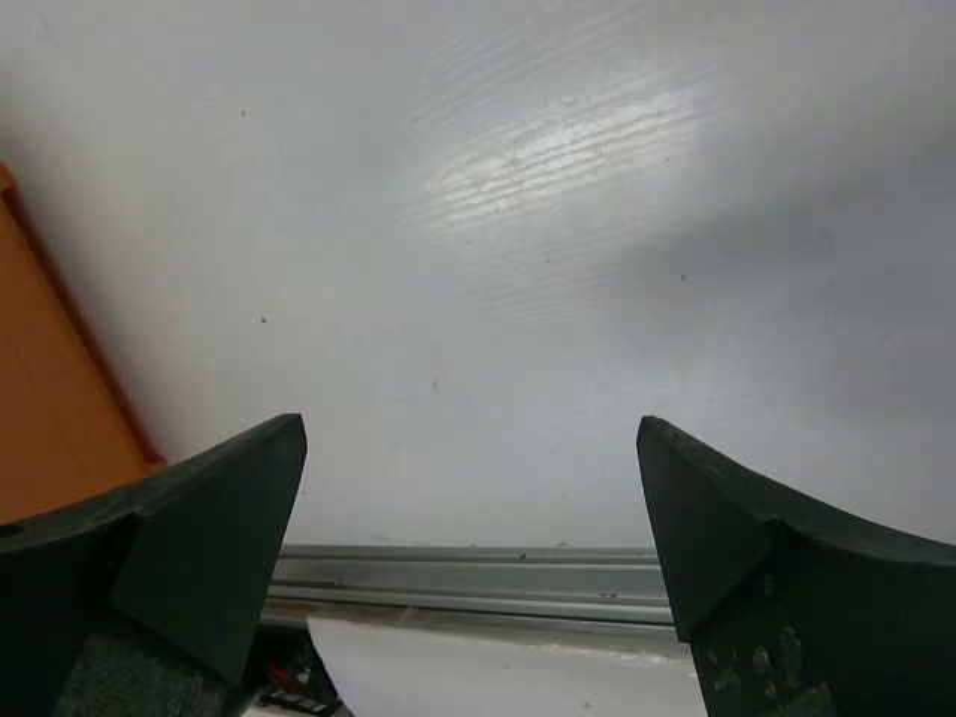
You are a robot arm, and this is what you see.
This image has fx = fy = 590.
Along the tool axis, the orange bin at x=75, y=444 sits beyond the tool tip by 13.8 cm.
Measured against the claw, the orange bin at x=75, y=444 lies left.
